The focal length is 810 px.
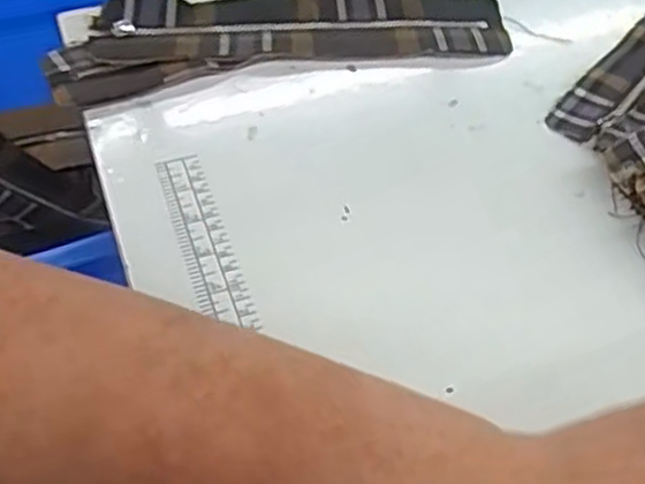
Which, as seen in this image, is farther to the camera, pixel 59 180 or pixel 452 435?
pixel 59 180

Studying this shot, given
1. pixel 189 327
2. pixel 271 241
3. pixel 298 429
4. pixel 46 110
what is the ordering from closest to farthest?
pixel 298 429 → pixel 189 327 → pixel 271 241 → pixel 46 110

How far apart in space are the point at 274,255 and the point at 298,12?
0.631ft

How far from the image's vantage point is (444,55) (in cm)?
52.4

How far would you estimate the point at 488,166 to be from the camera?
449mm

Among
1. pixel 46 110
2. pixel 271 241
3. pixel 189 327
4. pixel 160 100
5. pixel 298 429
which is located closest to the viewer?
pixel 298 429

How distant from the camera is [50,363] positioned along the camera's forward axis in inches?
10.69

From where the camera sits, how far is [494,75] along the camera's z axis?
508 millimetres

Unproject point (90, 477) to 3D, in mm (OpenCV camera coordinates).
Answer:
(-72, 75, 271)

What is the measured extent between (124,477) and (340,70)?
1.037ft

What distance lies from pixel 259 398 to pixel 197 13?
0.351m

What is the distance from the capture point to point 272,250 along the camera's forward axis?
0.444 m

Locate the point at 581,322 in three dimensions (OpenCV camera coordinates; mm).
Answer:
(123, 38, 371)

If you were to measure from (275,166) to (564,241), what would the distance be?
0.165m

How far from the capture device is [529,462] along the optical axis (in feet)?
0.841

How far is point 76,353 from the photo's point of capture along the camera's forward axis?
273 mm

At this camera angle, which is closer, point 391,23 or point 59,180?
point 391,23

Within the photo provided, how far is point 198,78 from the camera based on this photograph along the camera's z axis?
50.7 centimetres

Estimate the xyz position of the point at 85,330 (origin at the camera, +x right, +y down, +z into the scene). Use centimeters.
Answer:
(-7.5, 2.9, 27.8)

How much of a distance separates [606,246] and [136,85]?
0.289 m

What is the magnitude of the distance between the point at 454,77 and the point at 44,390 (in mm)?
327

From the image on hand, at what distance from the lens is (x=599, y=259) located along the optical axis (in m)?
0.395
